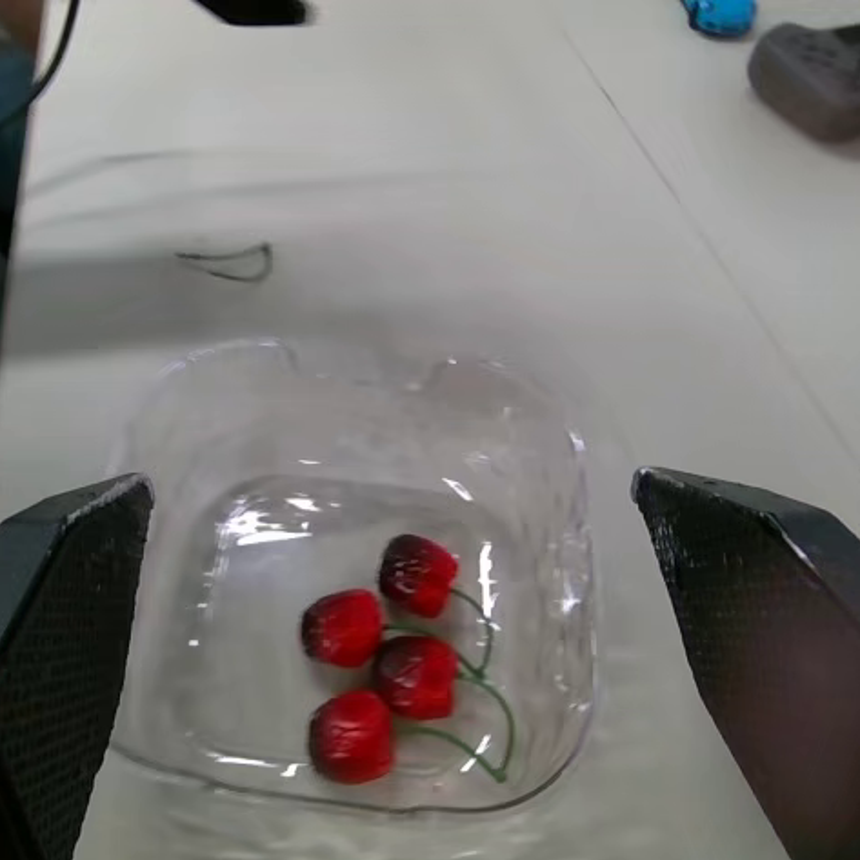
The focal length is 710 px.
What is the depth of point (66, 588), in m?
0.071
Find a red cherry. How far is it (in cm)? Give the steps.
Pixel: (350, 740)
Edge pixels: (309, 739), (392, 734)
Size in pixels = √((392 - 309)² + (739 - 734)²) = 83 px
True size ≈ 2.8 cm
Distance from the camera = focal length × true size / size in pixels = 710 × 2.8 / 83 = 24.0 cm
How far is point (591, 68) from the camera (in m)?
0.503
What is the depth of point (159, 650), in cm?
26.8
